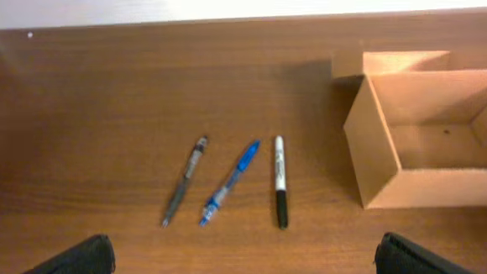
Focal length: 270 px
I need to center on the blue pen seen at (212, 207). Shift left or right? left
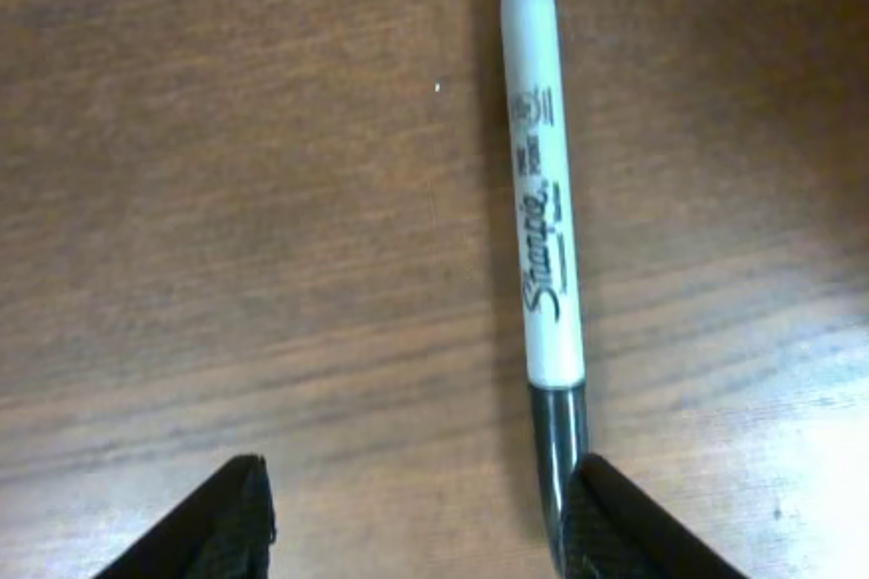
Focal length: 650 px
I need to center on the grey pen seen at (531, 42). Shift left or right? right
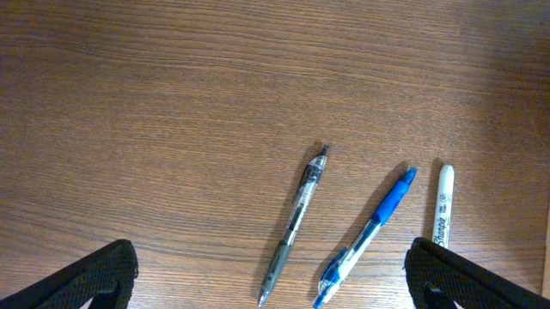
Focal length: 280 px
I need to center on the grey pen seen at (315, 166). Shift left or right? right
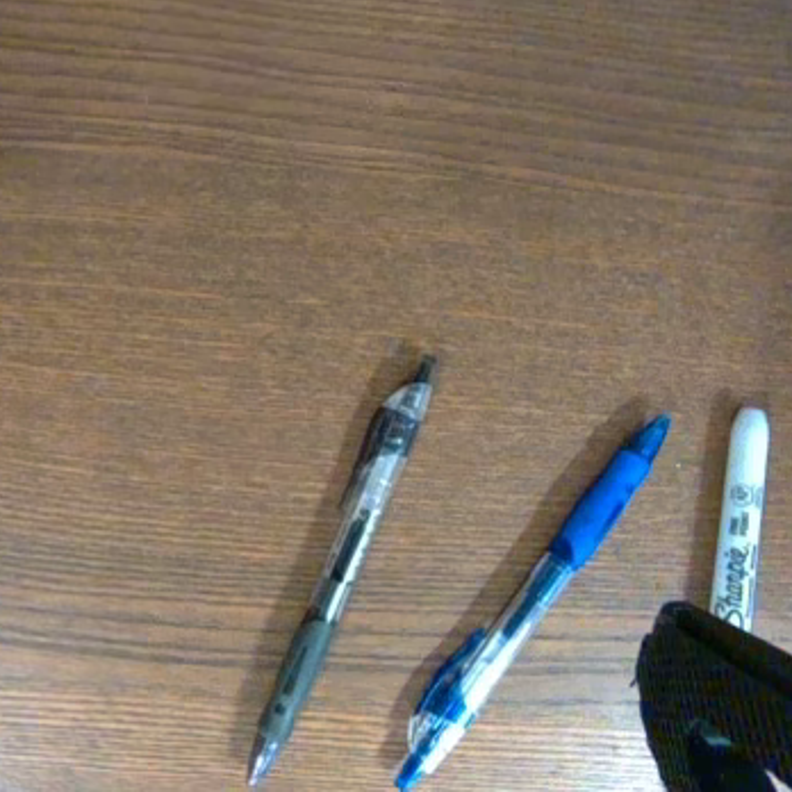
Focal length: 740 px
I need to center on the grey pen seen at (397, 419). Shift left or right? right
